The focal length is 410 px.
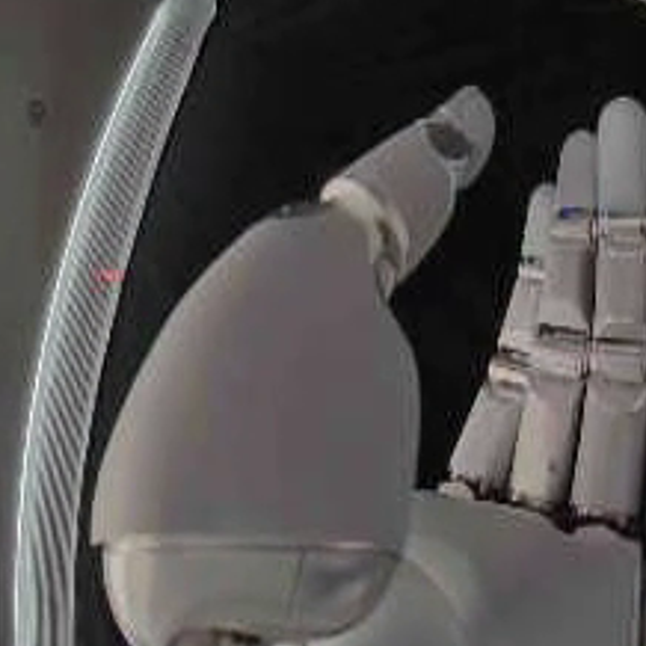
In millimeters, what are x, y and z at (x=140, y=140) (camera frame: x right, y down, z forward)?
(-679, -497, 1355)

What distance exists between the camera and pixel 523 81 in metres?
0.66

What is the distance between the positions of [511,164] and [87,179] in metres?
1.29

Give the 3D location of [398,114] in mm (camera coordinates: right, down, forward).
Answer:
(156, -368, 826)

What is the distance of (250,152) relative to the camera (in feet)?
3.60

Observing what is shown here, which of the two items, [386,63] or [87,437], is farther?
[87,437]

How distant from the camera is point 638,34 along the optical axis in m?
0.52

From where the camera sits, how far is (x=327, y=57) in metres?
1.02

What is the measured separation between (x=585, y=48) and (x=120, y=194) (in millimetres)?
1410

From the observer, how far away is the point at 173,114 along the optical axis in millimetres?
1448

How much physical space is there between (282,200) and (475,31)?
0.55 metres

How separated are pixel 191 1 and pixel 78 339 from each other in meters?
1.12

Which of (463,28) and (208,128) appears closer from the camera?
(463,28)

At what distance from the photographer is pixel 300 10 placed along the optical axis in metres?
1.16

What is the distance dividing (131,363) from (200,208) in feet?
1.38

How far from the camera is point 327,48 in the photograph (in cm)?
102.8

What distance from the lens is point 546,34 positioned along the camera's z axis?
649 mm

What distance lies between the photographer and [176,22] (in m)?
1.41

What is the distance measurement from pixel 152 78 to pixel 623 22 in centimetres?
150.9

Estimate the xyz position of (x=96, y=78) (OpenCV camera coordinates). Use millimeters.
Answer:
(-818, -628, 1209)
